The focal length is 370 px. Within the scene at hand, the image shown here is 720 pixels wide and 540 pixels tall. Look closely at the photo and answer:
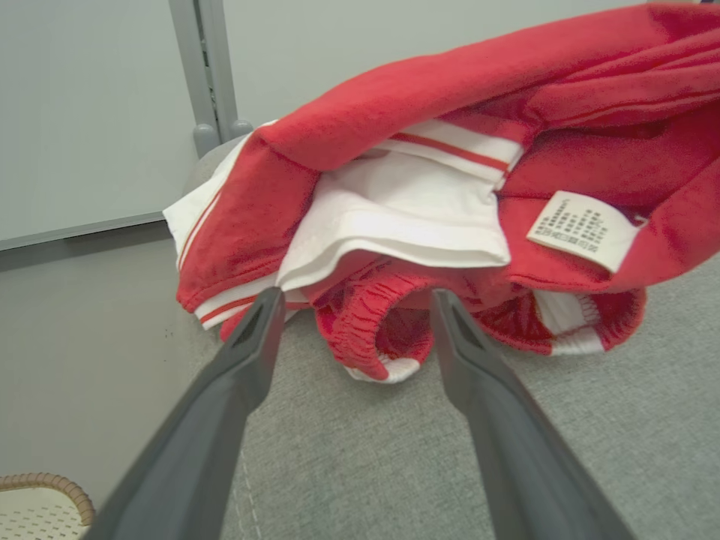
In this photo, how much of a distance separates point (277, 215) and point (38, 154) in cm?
65.0

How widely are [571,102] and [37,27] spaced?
68.1 cm

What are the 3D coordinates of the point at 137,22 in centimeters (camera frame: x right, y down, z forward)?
(-32.8, -36.5, 51.1)

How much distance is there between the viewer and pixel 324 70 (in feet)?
2.165

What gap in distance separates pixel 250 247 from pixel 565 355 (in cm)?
15.2

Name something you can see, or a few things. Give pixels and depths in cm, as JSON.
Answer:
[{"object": "elastic waistband", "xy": [381, 331], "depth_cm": 14.3}]

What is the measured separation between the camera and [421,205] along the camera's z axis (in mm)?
145

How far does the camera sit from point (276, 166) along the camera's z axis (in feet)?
0.498

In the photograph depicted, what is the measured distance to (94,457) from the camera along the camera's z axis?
0.445 metres

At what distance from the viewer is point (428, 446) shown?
0.144 meters

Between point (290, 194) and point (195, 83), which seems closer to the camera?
point (290, 194)

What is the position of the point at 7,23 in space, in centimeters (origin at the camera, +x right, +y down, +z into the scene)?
(-48.1, -33.7, 44.9)

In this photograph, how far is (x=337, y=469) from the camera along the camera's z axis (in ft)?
0.478

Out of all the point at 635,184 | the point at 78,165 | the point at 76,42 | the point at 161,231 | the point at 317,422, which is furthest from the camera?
the point at 161,231

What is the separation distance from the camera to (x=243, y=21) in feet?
1.845

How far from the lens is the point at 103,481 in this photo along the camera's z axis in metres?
0.423

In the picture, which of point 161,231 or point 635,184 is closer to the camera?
point 635,184

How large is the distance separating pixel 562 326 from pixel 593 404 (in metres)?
0.033
